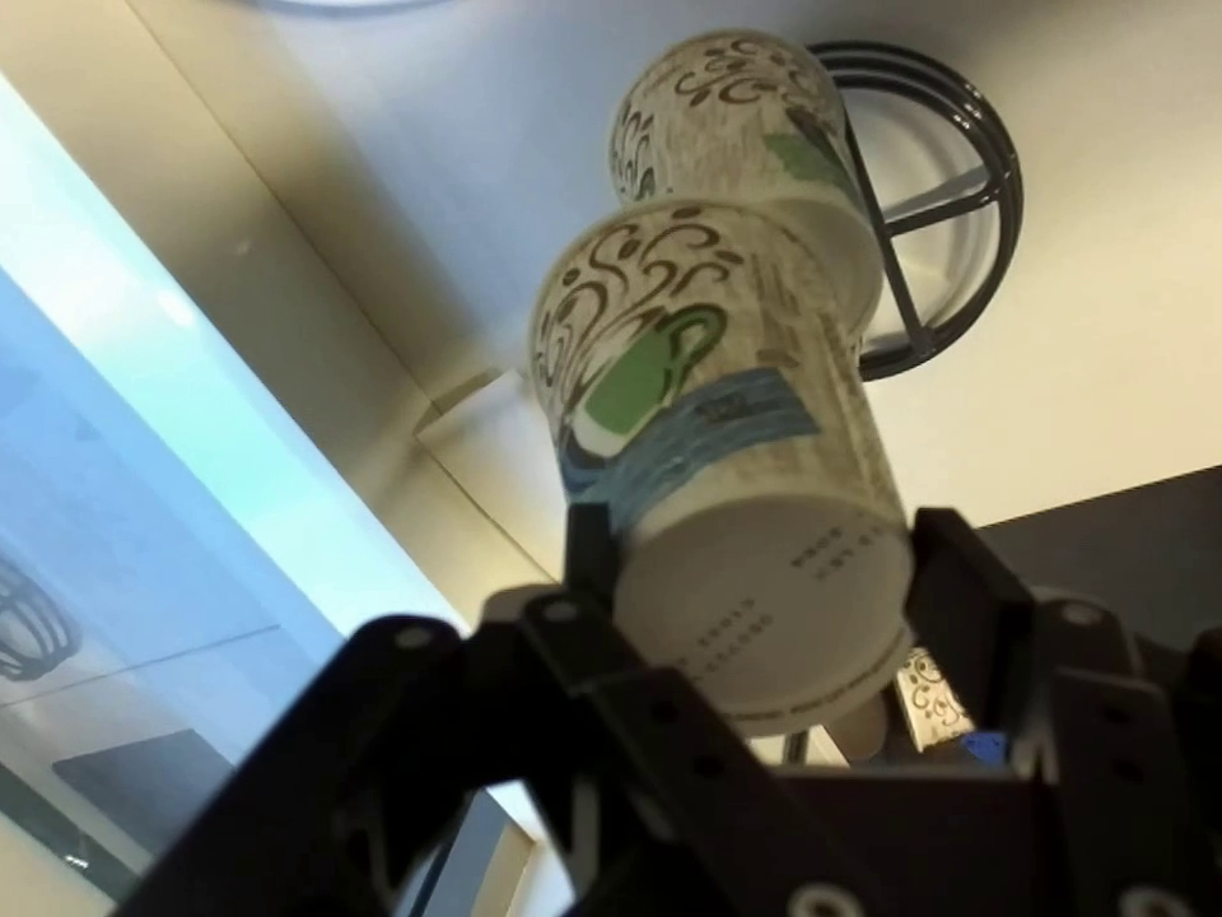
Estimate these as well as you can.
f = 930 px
The brown-patterned white paper cup @ (691, 373) is at a depth of 0.17 metres.
A grasp on the brown-patterned white paper cup @ (691, 373) requires a jaw opening of about 0.05 metres.
The true length of the brown-patterned white paper cup @ (691, 373), not its pixel size, is 0.11 metres.
